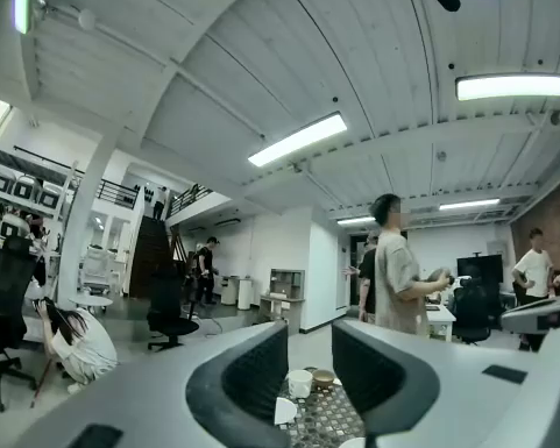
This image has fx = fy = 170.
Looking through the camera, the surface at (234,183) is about 356 centimeters away.
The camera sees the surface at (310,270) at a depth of 357 centimeters.
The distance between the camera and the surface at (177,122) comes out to 207 centimeters.
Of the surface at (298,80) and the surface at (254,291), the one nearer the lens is the surface at (298,80).
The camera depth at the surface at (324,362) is 192 centimeters.
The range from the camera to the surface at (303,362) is 194 centimeters.
